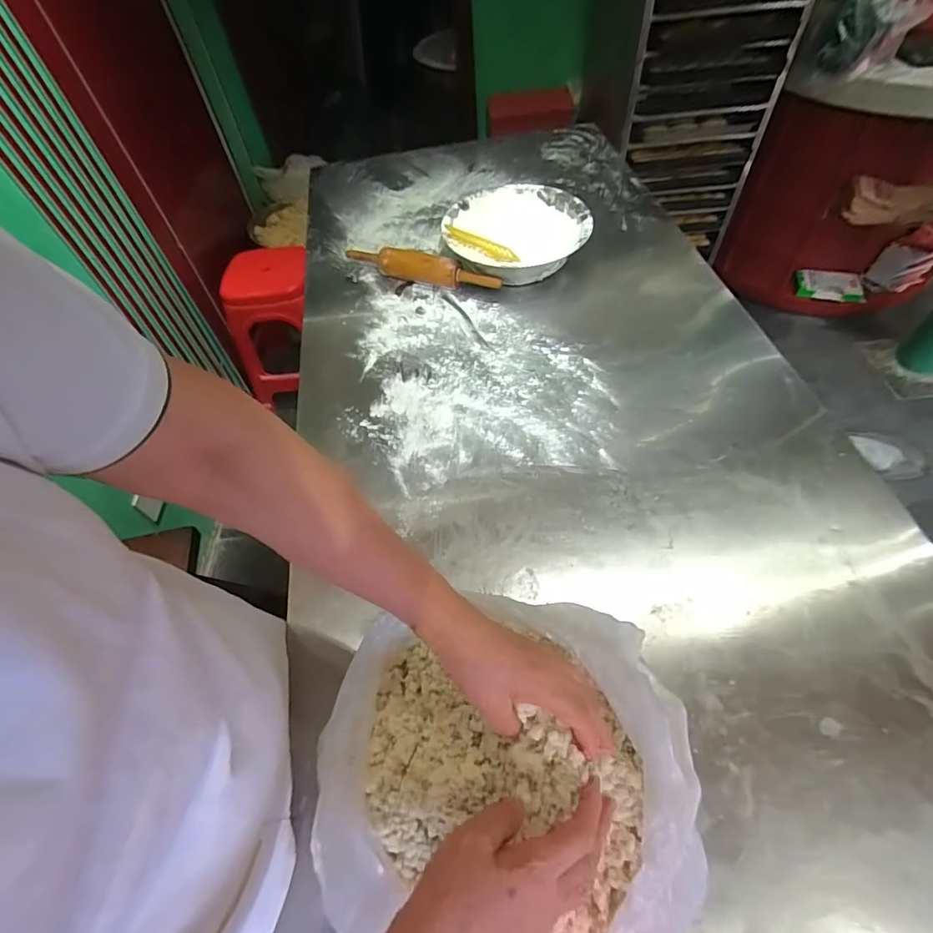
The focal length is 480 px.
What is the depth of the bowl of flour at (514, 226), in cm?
95.2
